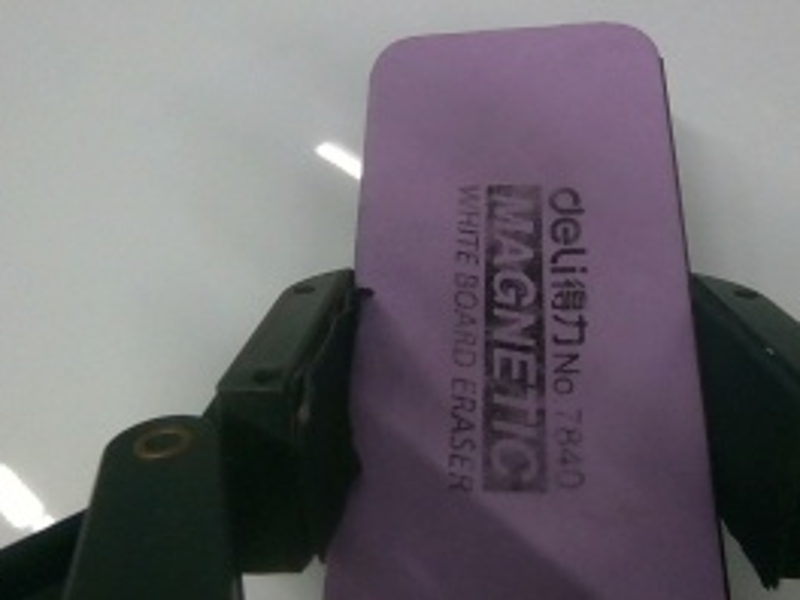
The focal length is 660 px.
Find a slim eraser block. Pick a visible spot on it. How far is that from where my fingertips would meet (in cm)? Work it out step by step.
Where the fingertips would meet: pixel (502, 341), depth: about 11.2 cm
Slim eraser block: pixel (525, 540), depth: about 7.6 cm
Forward = object depth - fingertip depth = 7.6 - 11.2 = -3.6 cm
Right of the fingertips: about 0.0 cm
Down from the fingertips: about 2.1 cm
Distance = sqrt(forward^2 + right^2 + down^2) = sqrt((-3.6)^2 + 0.0^2 + 2.1^2) = 4.2 cm
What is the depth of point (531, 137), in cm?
9.2
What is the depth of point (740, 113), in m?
0.140
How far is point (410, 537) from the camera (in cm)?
7.8
